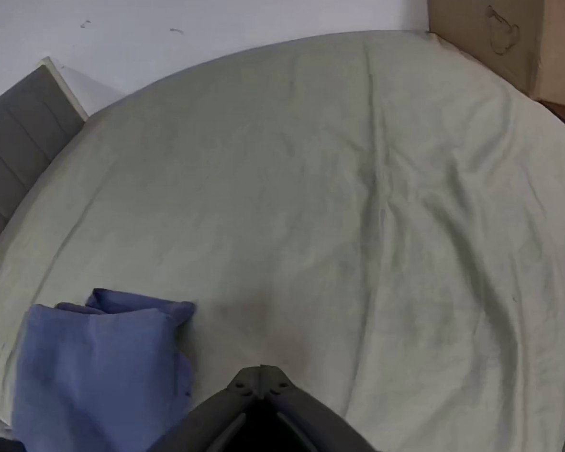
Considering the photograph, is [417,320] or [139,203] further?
[139,203]

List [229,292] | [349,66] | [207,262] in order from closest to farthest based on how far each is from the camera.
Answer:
[229,292], [207,262], [349,66]

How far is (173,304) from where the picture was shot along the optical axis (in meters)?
0.24

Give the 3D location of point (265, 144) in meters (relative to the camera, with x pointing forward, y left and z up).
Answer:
(0.394, 0.023, 0.121)

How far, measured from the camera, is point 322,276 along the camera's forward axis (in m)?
0.24

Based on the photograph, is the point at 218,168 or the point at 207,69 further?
the point at 207,69

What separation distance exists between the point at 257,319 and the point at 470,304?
0.19 m

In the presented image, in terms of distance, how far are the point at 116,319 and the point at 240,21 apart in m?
1.03

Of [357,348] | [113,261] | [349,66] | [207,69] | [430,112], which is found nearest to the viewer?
[357,348]

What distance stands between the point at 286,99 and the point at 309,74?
0.13 metres

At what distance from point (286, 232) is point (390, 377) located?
0.17m

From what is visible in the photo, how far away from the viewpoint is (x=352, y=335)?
0.649 feet

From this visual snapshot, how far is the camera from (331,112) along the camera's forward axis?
0.42 metres

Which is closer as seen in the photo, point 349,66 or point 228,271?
point 228,271

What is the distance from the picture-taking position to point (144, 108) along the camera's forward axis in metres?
0.71

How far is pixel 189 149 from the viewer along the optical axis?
17.55 inches

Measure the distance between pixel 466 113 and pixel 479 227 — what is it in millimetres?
256

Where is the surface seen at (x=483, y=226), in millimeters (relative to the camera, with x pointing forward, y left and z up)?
(232, -206, 5)

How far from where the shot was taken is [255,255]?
0.27 metres

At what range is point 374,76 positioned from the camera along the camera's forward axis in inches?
19.59

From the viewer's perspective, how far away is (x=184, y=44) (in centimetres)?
86.2

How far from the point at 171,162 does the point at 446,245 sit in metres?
0.41

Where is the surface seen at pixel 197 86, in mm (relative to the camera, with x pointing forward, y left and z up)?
(699, 234, 409)
